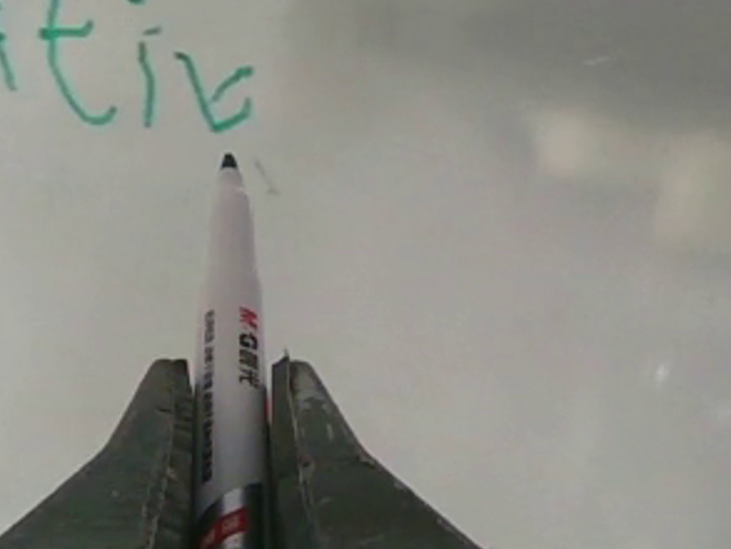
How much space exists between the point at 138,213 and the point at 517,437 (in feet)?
0.37

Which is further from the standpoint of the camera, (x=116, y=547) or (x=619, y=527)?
(x=619, y=527)

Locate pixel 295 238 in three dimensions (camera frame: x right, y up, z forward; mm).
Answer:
(-18, 9, 267)

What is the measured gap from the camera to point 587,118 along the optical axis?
23.5cm

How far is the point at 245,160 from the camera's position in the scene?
0.26m

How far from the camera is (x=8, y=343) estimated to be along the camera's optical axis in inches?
12.20

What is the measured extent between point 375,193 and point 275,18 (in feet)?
0.15

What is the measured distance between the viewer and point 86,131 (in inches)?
10.46

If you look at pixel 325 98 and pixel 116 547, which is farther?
pixel 325 98

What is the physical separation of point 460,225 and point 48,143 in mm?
107

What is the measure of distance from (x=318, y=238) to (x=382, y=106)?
0.129 feet

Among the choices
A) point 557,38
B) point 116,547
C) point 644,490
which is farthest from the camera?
point 644,490

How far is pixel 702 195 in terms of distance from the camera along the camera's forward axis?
237mm

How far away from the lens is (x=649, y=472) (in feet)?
0.91

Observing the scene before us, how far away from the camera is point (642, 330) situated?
25.6cm

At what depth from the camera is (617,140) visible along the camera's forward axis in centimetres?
23.6

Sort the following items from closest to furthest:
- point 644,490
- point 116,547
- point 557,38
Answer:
1. point 116,547
2. point 557,38
3. point 644,490

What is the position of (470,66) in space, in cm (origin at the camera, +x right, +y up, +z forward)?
(2.2, 4.5, 23.4)

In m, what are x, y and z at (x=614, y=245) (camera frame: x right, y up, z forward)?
(0.055, 0.006, 0.248)

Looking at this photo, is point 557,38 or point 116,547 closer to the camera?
point 116,547

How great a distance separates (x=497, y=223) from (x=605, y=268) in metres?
0.03

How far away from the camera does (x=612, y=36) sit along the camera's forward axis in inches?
8.84
